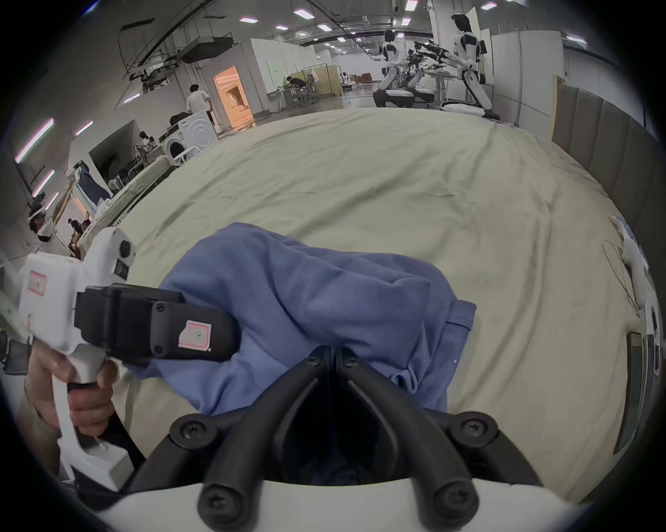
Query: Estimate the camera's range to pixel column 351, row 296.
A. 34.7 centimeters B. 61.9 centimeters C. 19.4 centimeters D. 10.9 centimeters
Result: D
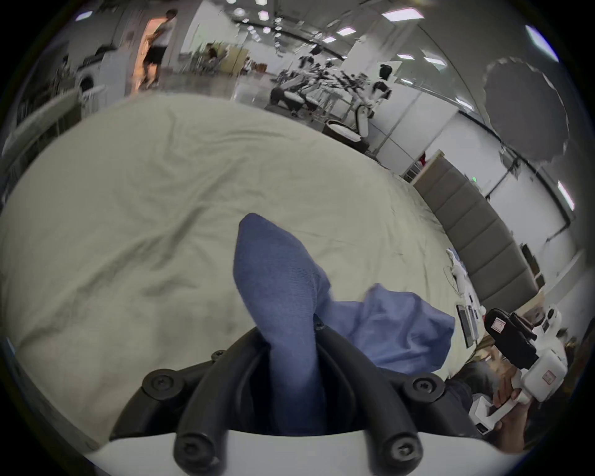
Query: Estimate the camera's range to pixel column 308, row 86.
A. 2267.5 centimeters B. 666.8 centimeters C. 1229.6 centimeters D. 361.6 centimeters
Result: D
